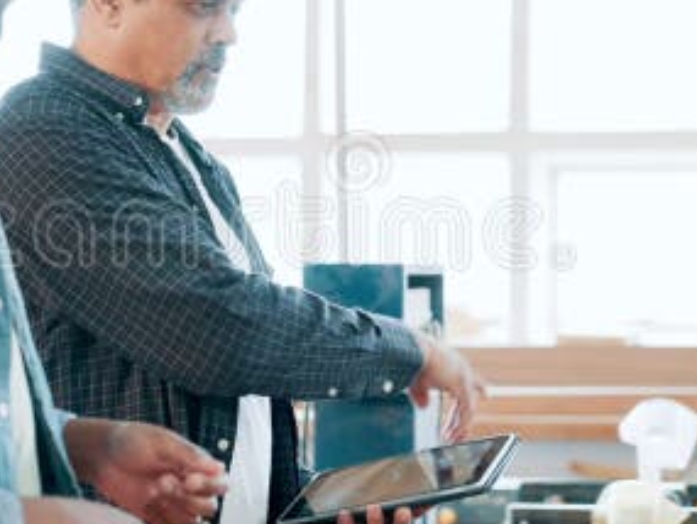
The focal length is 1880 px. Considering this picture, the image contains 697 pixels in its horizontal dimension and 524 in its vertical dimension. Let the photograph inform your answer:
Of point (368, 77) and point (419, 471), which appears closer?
point (419, 471)

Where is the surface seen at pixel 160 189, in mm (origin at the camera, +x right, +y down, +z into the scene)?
(-211, -81, 2098)

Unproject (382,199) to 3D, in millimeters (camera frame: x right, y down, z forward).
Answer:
(99, -184, 5536)

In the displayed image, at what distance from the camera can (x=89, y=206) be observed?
6.70ft

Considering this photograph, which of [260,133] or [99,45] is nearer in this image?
[99,45]

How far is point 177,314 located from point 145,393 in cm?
11

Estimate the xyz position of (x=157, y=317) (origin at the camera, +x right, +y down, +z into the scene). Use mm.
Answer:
(-205, 59, 2009)

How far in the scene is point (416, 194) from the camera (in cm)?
555

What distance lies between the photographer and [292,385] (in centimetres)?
208

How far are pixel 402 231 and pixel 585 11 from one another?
0.83 metres

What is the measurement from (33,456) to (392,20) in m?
4.16

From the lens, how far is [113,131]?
7.11ft

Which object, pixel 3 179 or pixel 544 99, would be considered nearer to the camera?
pixel 3 179

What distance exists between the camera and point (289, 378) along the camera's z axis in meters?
2.07

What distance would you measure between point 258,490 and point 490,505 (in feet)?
7.53

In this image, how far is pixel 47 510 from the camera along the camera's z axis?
1288 mm

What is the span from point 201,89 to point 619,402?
2.83 meters

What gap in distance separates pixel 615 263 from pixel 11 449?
14.0 ft

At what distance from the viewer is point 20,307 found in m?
1.47

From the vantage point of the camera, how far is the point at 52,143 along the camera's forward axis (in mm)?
2087

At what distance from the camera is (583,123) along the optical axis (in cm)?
548
